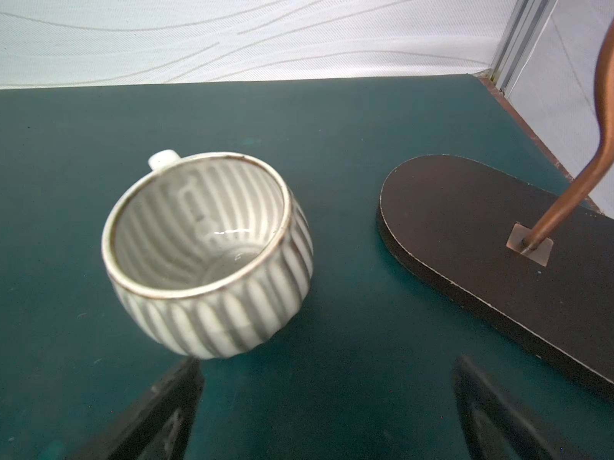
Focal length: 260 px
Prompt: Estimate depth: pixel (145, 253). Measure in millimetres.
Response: Maybe 148 millimetres.

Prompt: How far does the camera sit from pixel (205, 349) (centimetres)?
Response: I'd estimate 12 centimetres.

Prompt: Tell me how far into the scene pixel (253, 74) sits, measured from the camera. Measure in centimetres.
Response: Around 39 centimetres.

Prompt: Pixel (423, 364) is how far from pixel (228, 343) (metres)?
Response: Around 0.12 metres.

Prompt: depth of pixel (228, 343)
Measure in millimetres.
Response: Looks like 123 millimetres.

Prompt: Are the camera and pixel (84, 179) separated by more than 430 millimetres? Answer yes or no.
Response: no

